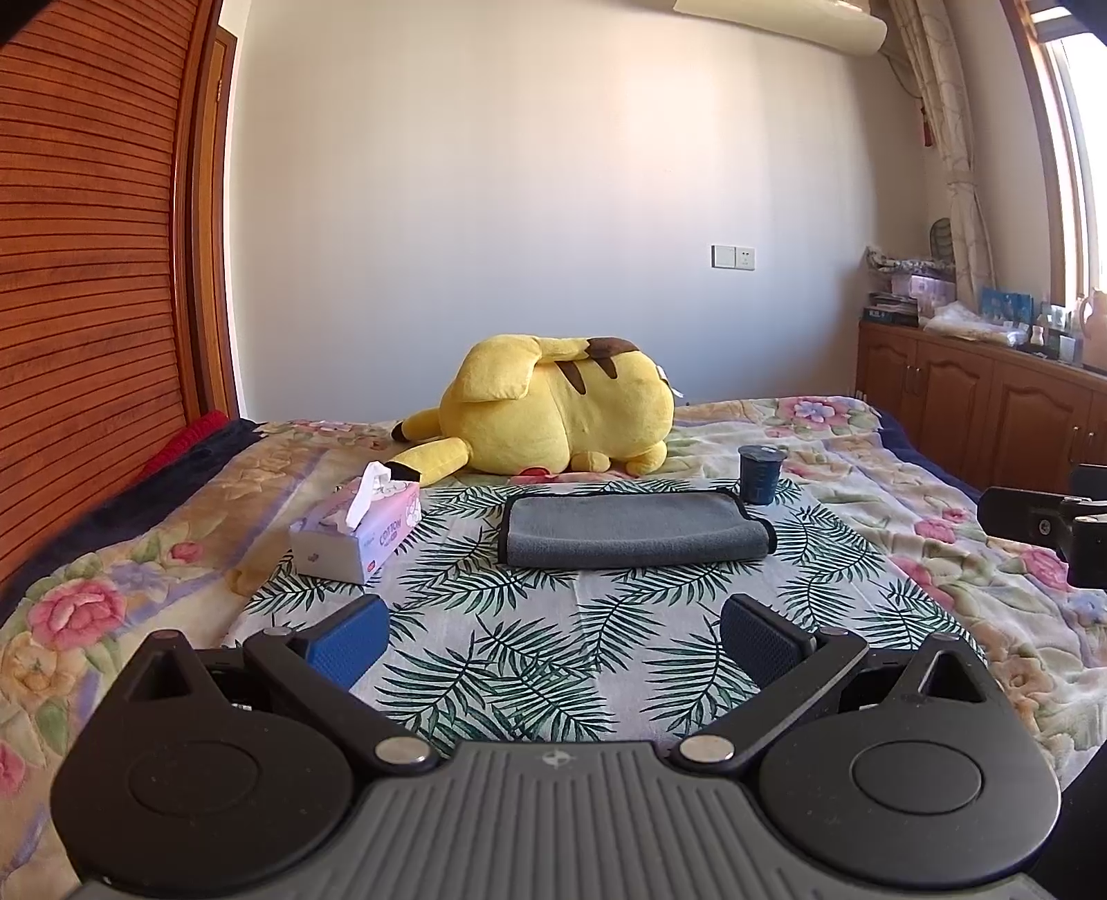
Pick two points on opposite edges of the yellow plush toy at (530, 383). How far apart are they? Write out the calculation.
Actual size ≈ 20.8 cm
Edge pixels: (528, 336), (535, 467)
Size in the image = √((535 - 528)² + (467 - 336)²) = 131 px
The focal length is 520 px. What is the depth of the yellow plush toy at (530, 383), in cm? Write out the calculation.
Depth = focal length · actual size / size in the image = 520 · 20.8 / 131 = 82.6 cm
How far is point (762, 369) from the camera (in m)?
1.807
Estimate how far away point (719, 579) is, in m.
0.476
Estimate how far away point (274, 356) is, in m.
1.699
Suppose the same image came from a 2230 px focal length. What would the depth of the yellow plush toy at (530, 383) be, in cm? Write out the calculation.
Depth = focal length · actual size / size in the image = 2230 · 20.8 / 131 = 354.1 cm
